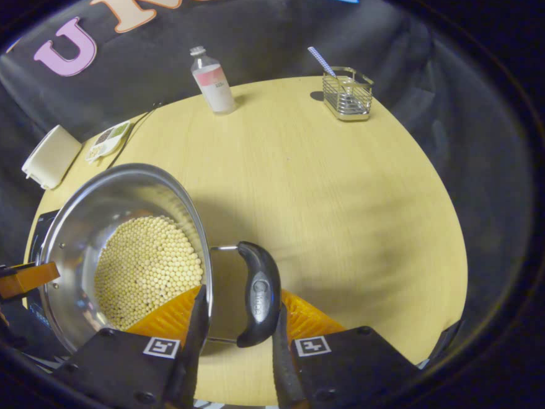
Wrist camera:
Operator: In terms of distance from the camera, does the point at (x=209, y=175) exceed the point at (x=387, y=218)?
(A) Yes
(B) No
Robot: (A)
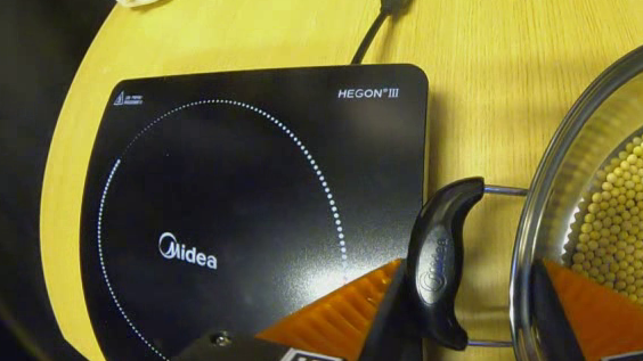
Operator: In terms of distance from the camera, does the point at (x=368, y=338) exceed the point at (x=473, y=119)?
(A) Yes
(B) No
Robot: (B)
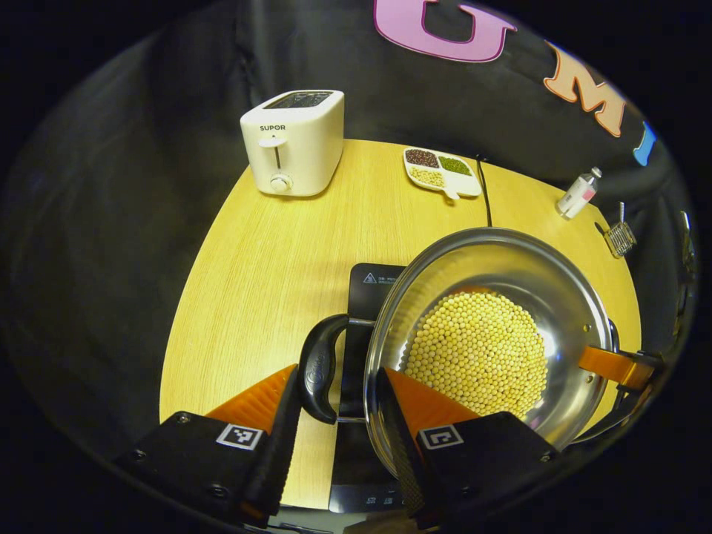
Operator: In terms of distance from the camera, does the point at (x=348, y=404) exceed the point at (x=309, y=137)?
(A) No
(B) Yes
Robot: (A)
